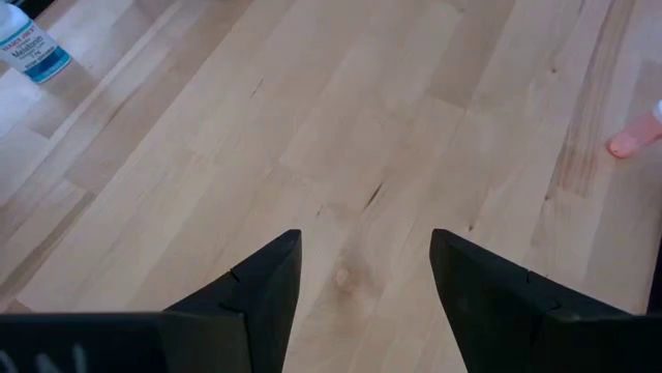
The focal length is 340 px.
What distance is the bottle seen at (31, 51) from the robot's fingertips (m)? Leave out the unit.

0.444

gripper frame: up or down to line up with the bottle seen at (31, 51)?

up

